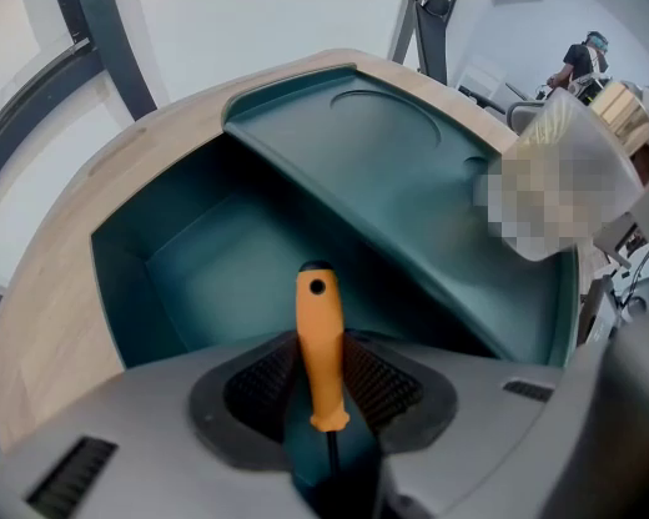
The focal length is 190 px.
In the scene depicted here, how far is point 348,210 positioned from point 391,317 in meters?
0.084

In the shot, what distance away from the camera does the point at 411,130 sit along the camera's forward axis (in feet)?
0.327

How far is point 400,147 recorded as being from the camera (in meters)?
0.092

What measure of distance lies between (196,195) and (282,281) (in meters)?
0.090

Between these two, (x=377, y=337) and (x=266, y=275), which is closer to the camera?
(x=377, y=337)

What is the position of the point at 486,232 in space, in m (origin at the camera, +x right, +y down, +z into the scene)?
(0.081, -0.012, 0.078)

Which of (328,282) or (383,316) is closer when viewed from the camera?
(328,282)

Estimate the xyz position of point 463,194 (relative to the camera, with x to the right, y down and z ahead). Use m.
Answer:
(0.075, -0.034, 0.085)

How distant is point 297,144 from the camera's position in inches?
3.38

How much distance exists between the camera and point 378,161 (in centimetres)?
8.6

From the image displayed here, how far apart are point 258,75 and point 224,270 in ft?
1.237

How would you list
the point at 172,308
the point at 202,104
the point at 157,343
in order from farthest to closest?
the point at 202,104, the point at 172,308, the point at 157,343

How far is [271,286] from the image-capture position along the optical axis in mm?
123

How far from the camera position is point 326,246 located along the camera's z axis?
0.135m

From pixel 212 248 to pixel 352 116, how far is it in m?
0.133

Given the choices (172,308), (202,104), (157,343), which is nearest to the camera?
(157,343)

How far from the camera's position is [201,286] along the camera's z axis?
118mm

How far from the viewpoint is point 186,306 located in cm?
11.2

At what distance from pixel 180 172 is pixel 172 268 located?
0.233ft

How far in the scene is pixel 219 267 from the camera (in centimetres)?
12.3

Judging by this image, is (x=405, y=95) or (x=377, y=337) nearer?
(x=377, y=337)

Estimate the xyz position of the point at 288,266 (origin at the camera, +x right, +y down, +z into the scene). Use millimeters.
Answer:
(-24, 5, 128)

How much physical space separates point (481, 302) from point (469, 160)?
0.091 metres
